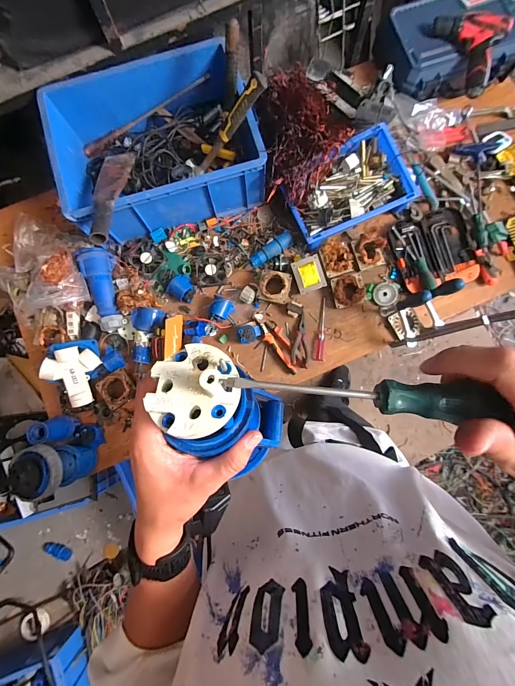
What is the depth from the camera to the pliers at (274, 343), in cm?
83.4
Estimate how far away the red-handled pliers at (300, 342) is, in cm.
82.1
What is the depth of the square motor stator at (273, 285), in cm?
81.9
